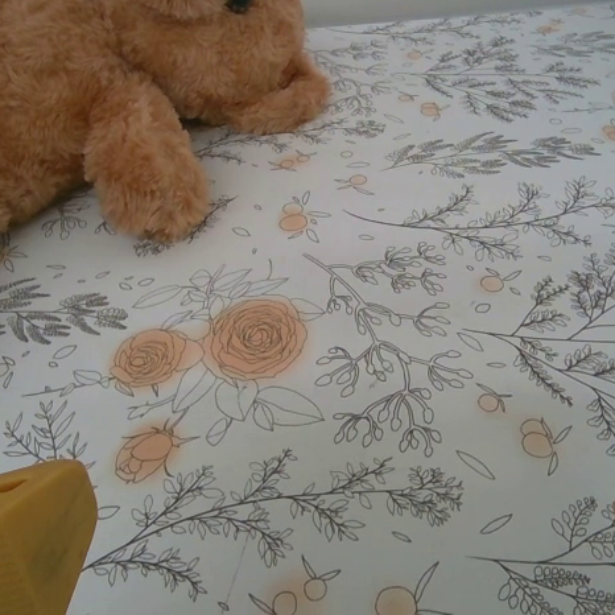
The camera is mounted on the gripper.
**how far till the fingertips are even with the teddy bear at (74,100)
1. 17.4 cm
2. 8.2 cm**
1

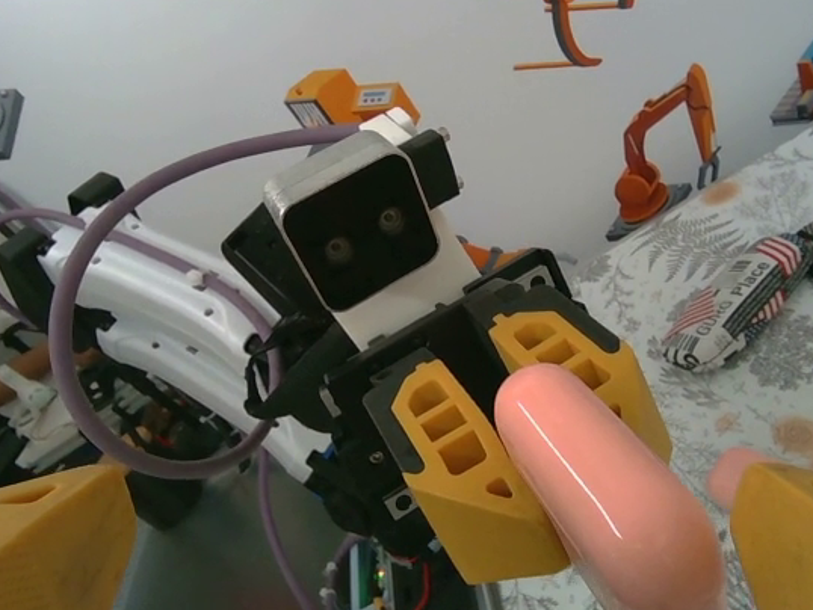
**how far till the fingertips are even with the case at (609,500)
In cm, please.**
0.6 cm

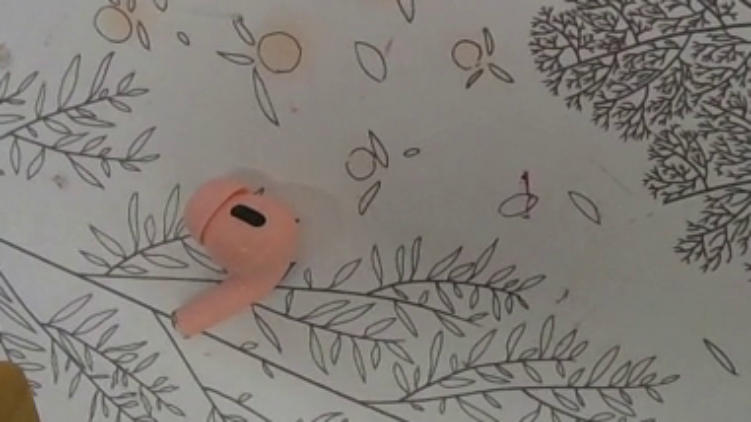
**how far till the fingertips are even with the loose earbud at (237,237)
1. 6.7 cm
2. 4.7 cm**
2

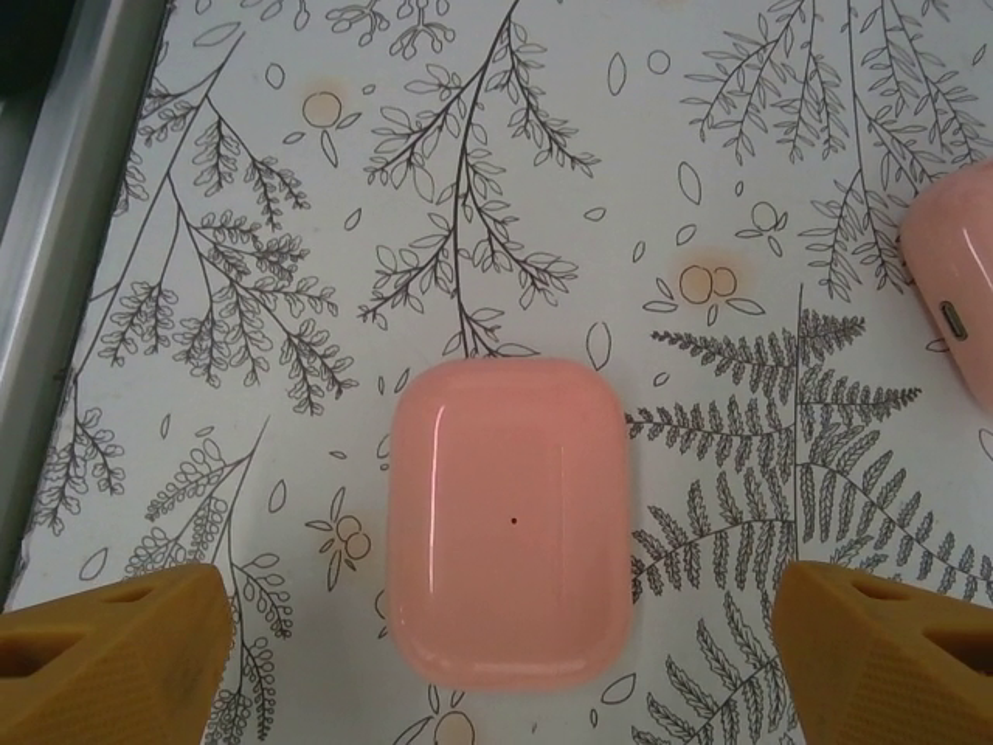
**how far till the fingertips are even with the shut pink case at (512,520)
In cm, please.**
1.6 cm

